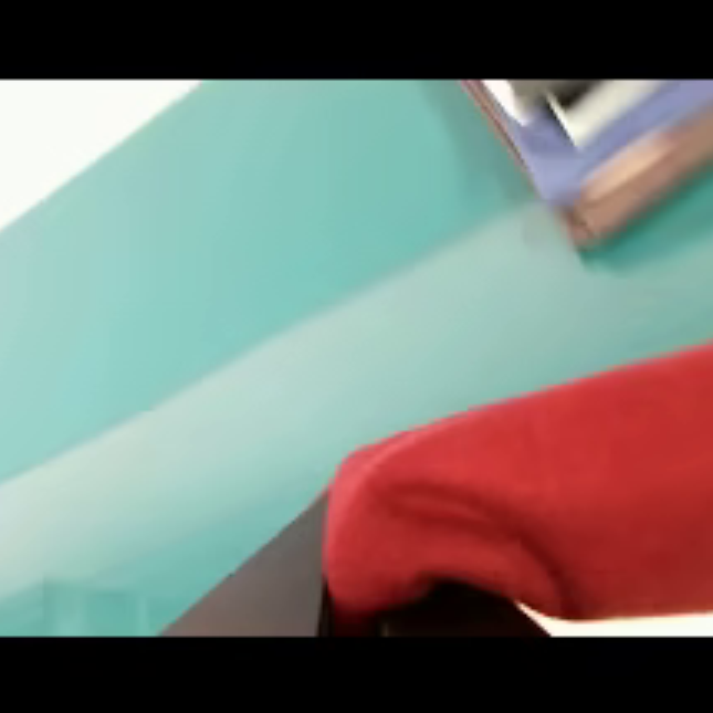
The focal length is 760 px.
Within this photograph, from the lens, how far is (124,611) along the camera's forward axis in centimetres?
56.7

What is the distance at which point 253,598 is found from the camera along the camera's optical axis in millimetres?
111

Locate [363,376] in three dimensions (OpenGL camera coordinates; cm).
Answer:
(0.5, -1.4, -54.1)

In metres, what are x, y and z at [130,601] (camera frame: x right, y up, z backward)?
(-0.173, -0.189, -0.567)

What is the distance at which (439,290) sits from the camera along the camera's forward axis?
1.737ft

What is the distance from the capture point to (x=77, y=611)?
0.587 m

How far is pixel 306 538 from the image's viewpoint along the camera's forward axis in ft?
0.448

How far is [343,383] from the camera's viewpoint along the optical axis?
0.545 meters

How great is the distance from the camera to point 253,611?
0.107m

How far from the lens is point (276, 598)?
111mm

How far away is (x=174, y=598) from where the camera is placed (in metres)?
0.551

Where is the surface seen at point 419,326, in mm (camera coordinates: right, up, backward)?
(43, 20, -532)
